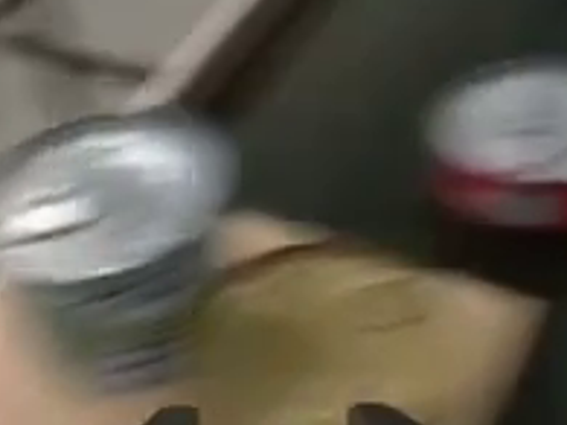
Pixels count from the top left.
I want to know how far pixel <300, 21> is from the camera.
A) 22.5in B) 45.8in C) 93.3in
A
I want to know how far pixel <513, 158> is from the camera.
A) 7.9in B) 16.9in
B
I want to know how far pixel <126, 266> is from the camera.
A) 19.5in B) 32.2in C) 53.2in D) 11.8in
D
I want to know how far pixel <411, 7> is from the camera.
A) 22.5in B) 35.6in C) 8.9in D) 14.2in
A
